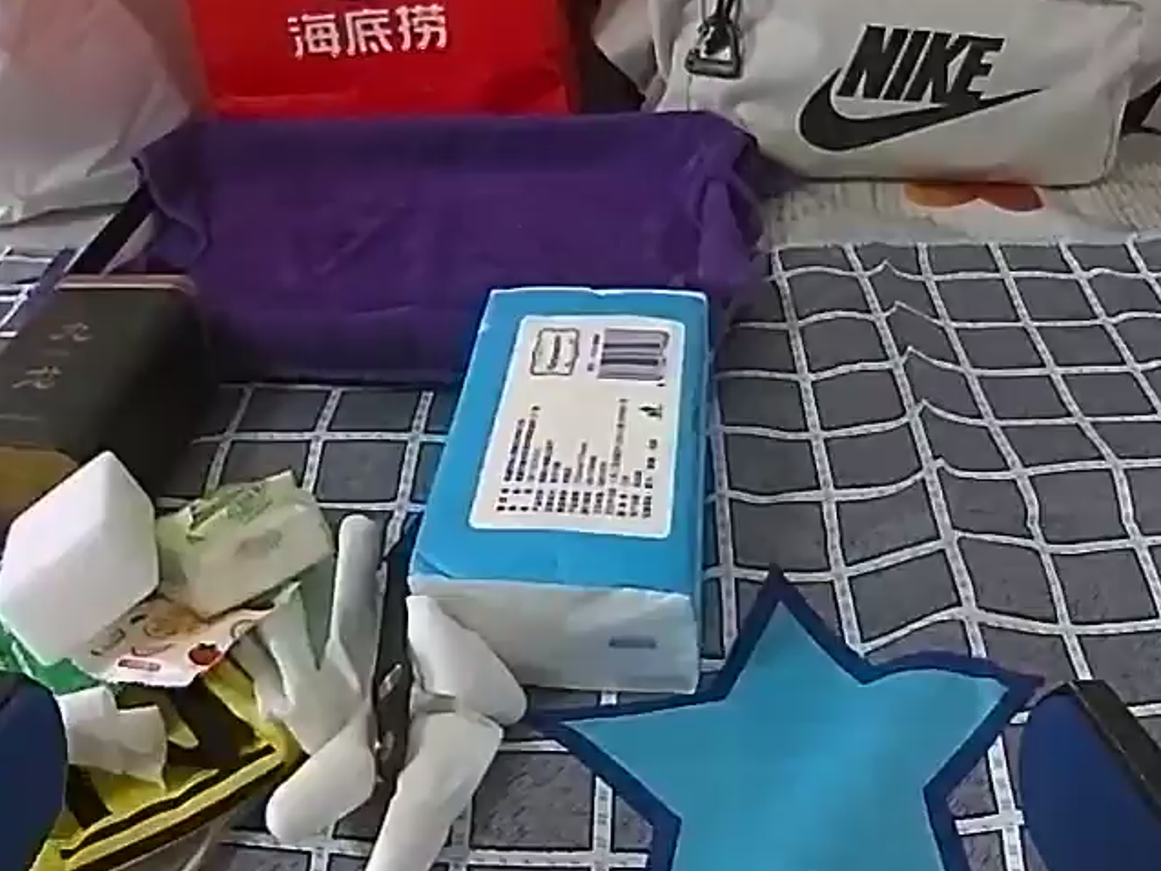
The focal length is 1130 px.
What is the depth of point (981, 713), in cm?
33.3
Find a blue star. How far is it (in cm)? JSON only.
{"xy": [795, 788], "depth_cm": 32.5}
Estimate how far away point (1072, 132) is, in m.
0.602
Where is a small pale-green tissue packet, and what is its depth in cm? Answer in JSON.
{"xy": [246, 542], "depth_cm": 36.2}
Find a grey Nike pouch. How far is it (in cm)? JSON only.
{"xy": [903, 50], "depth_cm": 58.6}
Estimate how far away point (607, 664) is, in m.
0.359
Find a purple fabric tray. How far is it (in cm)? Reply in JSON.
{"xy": [452, 230], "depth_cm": 61.3}
